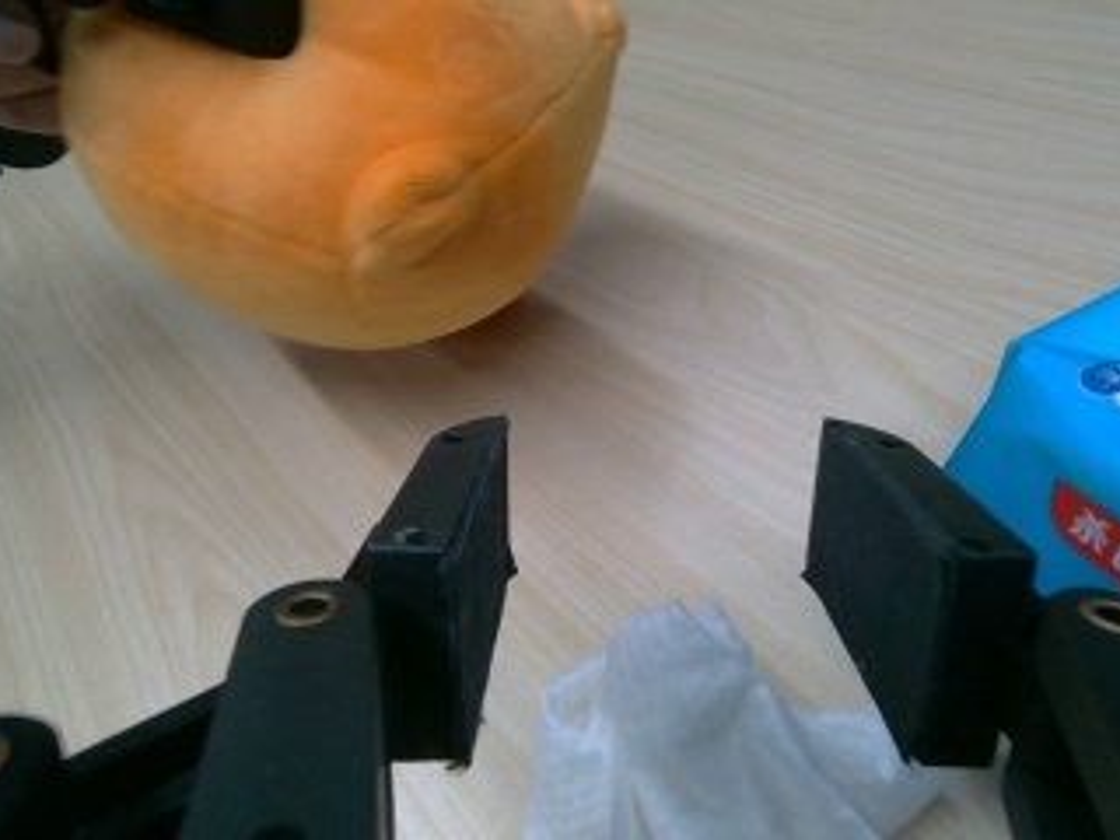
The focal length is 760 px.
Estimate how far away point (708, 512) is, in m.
0.196
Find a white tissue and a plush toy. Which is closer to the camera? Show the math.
White tissue: pixel (677, 750), depth ≈ 12.2 cm
Plush toy: pixel (344, 183), depth ≈ 17.1 cm
Depths: 12.2 < 17.1
Closer: white tissue
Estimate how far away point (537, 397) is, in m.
0.237
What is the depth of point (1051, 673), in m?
0.061
